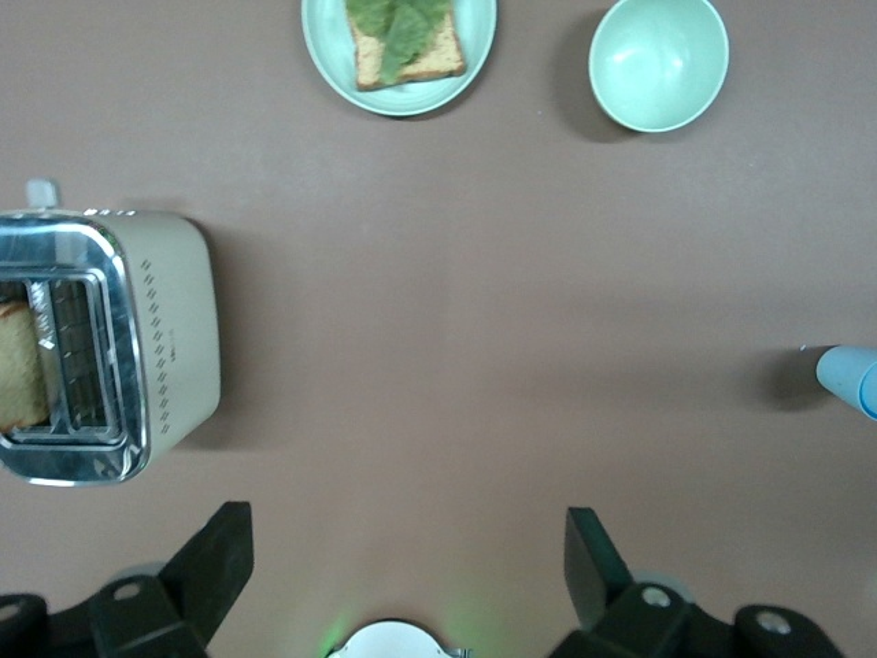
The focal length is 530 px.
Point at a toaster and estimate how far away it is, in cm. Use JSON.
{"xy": [114, 284], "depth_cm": 45.2}
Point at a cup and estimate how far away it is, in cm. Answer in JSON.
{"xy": [844, 369], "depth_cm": 58.5}
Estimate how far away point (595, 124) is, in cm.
58.1
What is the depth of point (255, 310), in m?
0.633
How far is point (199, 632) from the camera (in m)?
0.119
